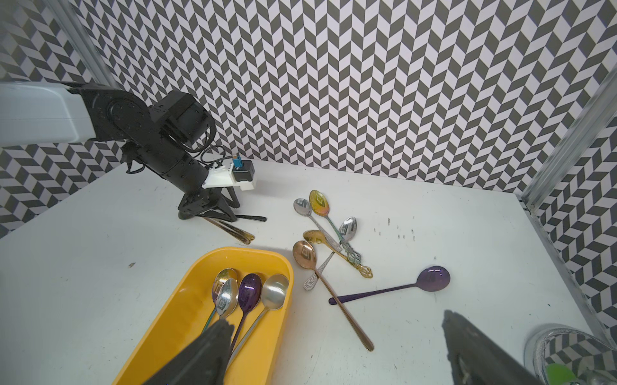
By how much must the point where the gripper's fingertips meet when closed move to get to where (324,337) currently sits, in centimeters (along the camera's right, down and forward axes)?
(0.0, 14.1, 22.6)

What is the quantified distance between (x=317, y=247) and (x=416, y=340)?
0.215 m

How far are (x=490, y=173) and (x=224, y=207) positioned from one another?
0.627 m

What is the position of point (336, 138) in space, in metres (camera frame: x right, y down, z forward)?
(0.043, -0.150, 0.563)

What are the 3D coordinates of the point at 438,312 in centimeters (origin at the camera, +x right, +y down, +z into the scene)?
(19.1, 17.1, 35.1)

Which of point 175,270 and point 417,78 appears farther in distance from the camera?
point 417,78

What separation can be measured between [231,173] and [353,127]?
309 mm

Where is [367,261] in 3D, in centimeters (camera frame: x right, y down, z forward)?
(9.1, 11.1, 41.6)

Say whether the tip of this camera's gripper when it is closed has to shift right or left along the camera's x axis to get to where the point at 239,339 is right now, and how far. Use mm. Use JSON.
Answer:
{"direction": "left", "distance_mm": 123}

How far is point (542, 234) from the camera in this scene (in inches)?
19.25

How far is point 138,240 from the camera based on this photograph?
43.7cm

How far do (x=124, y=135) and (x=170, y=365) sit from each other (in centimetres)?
35.6

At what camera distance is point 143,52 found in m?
0.550

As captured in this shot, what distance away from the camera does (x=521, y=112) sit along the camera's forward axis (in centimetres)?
43.9

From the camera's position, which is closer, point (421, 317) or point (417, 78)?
point (421, 317)

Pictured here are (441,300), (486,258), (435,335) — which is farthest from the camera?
(486,258)

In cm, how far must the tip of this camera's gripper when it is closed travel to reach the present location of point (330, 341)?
26.5

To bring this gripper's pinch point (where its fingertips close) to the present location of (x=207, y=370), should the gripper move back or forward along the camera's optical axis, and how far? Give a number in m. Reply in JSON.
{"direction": "back", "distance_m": 0.022}

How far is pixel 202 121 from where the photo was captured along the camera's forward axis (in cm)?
39.1

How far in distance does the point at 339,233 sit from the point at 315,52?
361 mm

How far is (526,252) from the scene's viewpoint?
441mm

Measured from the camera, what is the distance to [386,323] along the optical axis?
336 mm

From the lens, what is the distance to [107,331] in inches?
12.73

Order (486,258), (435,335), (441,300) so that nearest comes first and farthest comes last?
(435,335), (441,300), (486,258)

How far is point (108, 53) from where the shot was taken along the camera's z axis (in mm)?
577

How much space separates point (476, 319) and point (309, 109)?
51.2 cm

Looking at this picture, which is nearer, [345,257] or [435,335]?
[435,335]
